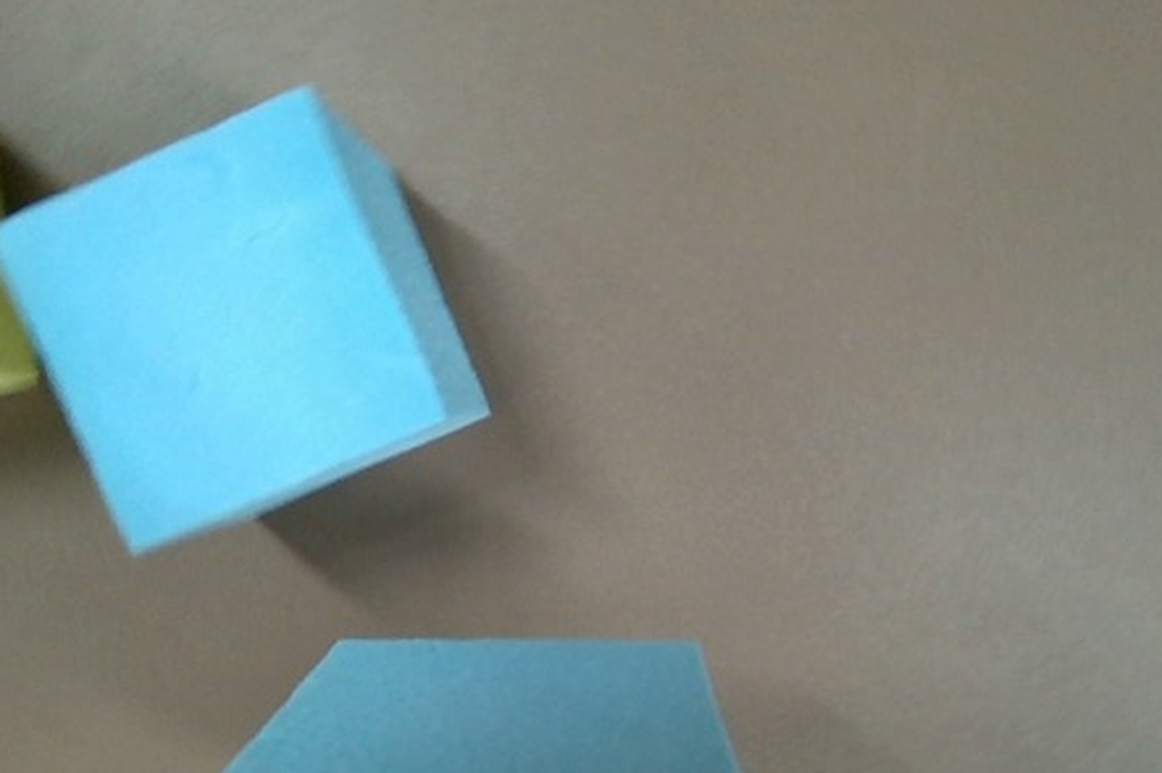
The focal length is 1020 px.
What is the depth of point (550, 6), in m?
0.217
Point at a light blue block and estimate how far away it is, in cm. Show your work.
Position in the image: (232, 308)
Edge pixels: (163, 151), (314, 487)
Apparent size = sqrt((314 - 163)**2 + (487 - 151)**2) = 368 px
True size ~ 6.0 cm
Distance = focal length * true size / apparent size = 1020 * 6.0 / 368 = 16.6 cm
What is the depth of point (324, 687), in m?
0.147
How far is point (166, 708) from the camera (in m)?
0.241
